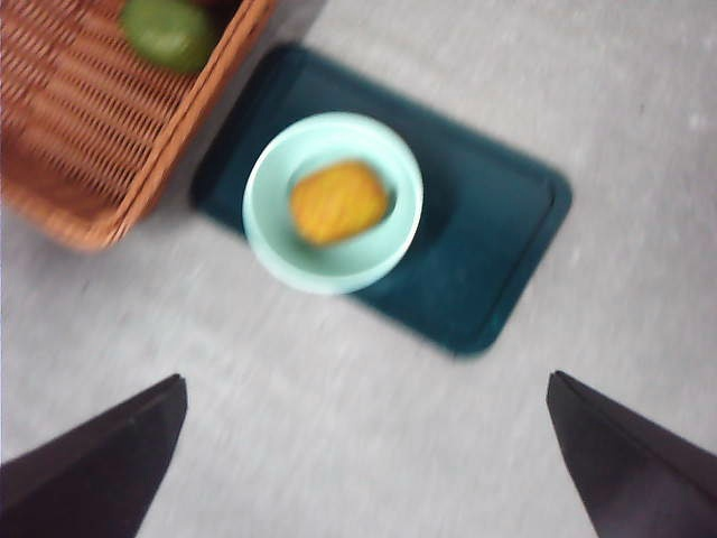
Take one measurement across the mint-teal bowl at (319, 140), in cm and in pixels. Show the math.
True size ≈ 12.1 cm
Edge pixels: (243, 202), (421, 202)
Size in pixels = 421 − 243 = 178 px
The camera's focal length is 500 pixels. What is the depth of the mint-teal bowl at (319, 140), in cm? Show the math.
Depth = focal length × true size ÷ size in pixels = 500 × 12.1 ÷ 178 = 34.0 cm
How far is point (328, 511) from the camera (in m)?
0.374
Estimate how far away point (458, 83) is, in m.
0.399
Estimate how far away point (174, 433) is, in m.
0.116
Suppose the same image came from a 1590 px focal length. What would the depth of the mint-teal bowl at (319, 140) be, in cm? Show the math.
Depth = focal length × true size ÷ size in pixels = 1590 × 12.1 ÷ 178 = 108.1 cm
